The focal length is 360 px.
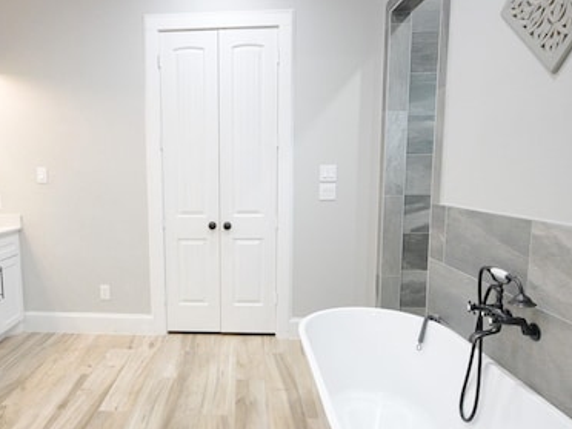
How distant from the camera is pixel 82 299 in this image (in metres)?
2.70

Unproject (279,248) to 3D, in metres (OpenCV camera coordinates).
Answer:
(-0.10, 0.26, 2.84)

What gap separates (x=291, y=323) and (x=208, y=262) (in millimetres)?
819

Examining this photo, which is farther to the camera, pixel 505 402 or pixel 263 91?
pixel 263 91

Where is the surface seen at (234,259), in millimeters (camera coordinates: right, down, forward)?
(-447, 355, 2829)

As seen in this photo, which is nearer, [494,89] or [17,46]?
[494,89]

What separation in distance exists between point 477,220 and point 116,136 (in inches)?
94.1

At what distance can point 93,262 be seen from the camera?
8.83 ft

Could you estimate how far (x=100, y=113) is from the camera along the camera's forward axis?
2.58 meters

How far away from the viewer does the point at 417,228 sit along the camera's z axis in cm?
267

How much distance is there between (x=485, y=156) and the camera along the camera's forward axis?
168cm

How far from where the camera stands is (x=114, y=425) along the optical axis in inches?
69.0

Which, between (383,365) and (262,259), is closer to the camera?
(383,365)

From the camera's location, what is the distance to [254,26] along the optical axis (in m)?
2.66

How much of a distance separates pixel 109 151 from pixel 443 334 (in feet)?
8.10

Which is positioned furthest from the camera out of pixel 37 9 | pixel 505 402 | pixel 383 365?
pixel 37 9

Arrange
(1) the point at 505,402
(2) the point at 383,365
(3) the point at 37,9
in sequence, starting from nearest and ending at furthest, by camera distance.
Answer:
(1) the point at 505,402 → (2) the point at 383,365 → (3) the point at 37,9

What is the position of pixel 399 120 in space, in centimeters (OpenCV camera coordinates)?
(71, -63, 264)

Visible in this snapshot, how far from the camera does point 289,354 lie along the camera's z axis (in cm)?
267

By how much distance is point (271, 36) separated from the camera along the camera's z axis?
8.81 ft

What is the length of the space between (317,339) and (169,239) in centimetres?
146

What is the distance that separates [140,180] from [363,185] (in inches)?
67.3

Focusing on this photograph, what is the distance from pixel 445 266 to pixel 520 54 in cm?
94
